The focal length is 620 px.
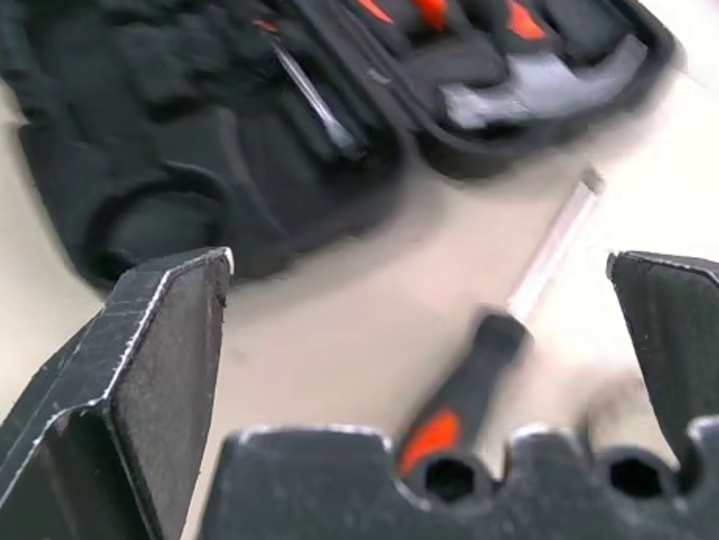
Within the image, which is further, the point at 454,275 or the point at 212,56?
the point at 212,56

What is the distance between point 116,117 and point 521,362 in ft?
0.69

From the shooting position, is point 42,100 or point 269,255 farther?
point 42,100

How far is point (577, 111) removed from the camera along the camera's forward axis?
0.27 metres

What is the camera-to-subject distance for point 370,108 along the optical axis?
0.880 ft

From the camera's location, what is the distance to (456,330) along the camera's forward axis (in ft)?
0.79

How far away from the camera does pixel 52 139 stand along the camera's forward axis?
0.26m

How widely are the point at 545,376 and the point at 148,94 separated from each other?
208 mm

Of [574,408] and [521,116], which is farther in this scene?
[521,116]

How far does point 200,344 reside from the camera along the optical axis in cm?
8.9

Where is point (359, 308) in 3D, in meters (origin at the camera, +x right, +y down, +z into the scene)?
(0.000, 0.015, 0.247)

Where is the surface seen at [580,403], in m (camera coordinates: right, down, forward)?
(0.082, 0.049, 0.226)

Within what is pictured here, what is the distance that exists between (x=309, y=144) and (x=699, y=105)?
20.3 centimetres

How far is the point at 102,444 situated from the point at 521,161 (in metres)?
0.25

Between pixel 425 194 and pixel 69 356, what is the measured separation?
8.72 inches

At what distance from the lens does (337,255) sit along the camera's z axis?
0.849 ft

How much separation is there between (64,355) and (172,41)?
0.27 meters

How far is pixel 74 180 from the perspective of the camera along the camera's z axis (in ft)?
0.81

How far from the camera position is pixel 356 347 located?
238mm

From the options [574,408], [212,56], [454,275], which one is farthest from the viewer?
[212,56]

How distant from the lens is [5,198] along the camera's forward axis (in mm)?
276

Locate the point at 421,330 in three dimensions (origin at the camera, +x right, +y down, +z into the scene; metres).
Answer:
(0.024, 0.023, 0.242)

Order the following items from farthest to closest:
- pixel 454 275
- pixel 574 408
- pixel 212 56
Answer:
pixel 212 56 → pixel 454 275 → pixel 574 408
